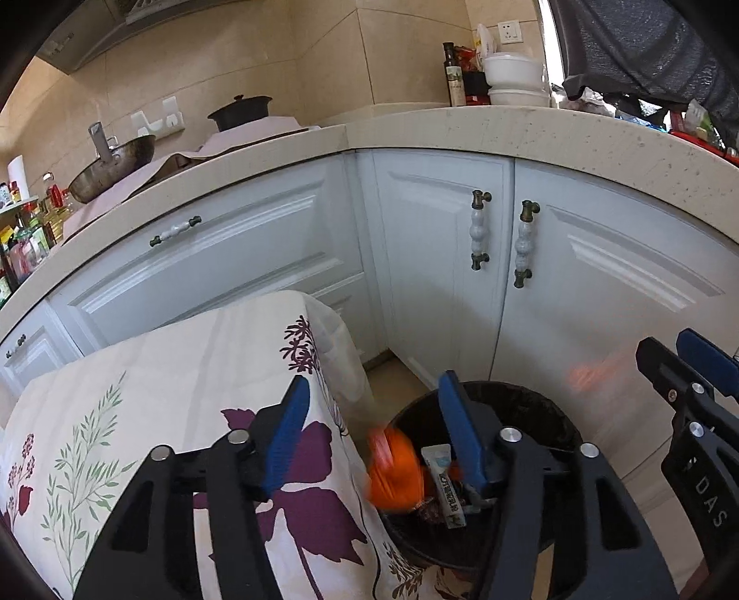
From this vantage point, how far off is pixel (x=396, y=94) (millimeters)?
Estimated at 591 millimeters.

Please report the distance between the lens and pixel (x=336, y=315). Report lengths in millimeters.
I'd say 457 millimeters.

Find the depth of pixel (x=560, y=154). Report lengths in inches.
Around 7.9 inches.

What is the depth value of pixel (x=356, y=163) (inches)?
Roughly 22.8 inches.

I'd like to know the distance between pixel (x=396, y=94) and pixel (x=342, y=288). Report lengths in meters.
My estimate is 0.553 meters.

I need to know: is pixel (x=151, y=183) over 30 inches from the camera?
No

